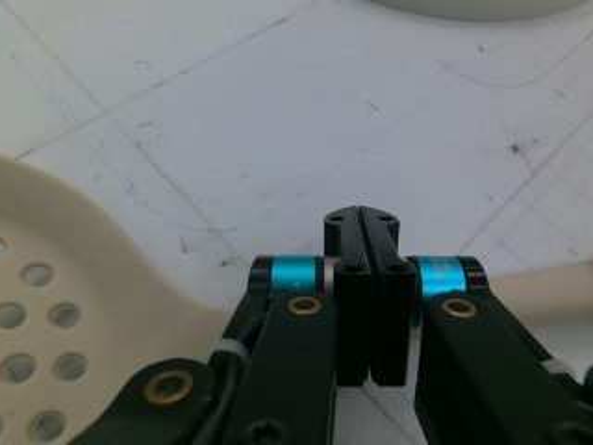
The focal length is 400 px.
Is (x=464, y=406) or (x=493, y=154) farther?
(x=493, y=154)

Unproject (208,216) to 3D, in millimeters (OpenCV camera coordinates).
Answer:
(-28, -2, 132)

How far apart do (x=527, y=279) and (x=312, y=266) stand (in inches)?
2.51

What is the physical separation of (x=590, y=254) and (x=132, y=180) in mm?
154

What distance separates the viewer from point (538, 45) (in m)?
0.179

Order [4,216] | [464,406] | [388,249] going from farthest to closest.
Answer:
[4,216], [388,249], [464,406]

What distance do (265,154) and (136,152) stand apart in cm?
4.5

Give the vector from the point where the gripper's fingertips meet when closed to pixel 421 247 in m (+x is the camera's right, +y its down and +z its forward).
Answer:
(0.024, 0.001, 0.014)

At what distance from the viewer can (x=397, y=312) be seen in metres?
0.074

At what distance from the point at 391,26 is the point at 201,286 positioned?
5.73 inches

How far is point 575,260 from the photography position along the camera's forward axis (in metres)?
0.125

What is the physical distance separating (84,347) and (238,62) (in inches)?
4.89

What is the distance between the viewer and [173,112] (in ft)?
0.505

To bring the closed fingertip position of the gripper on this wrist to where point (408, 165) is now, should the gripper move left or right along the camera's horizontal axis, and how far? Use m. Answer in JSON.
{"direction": "right", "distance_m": 0.025}

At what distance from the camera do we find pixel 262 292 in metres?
0.078

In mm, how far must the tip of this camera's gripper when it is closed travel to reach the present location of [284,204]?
32

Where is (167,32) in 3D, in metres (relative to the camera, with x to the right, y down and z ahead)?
(-0.056, -0.083, 0.177)

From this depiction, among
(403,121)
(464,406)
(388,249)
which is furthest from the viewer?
(403,121)

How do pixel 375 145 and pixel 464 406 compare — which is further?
pixel 375 145

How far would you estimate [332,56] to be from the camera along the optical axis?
0.172m

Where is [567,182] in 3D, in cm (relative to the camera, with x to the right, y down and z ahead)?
(9.9, -1.5, 14.1)

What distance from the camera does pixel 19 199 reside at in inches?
4.14

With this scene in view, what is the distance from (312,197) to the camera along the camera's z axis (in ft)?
0.445

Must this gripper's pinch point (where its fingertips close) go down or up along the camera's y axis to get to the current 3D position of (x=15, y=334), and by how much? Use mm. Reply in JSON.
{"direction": "down", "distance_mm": 17}

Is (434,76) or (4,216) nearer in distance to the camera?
(4,216)

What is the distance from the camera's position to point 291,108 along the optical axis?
0.156 m

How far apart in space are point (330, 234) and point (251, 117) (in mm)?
77
